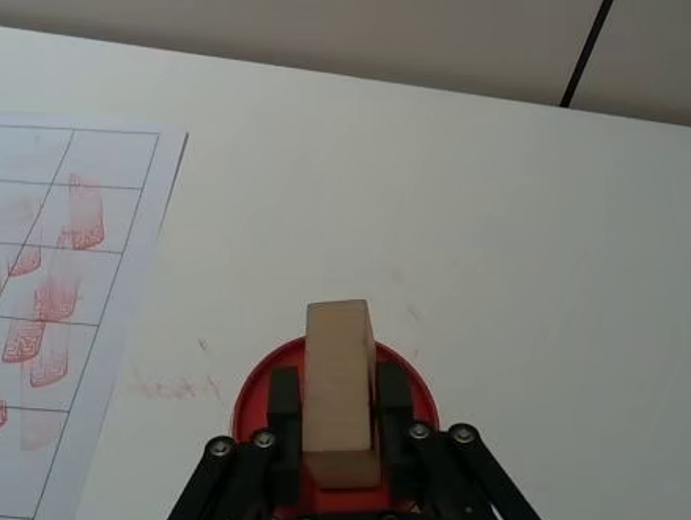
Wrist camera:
Pixel x=35, y=287 and pixel x=557, y=43 differ in depth, and the closer of them is pixel x=35, y=287.
The distance from pixel x=233, y=290 to pixel x=677, y=68 is 8.8 in.
Pixel x=569, y=394 sits 8.8 in from the camera.
Taking depth into account, pixel x=557, y=43 and pixel x=334, y=265 are 5.9 in apart.
Judging by eye, pixel x=677, y=68 is 11.2 in from the camera.
The 3D distance between pixel x=35, y=287 and pixel x=569, y=394 comes to 7.9 in.
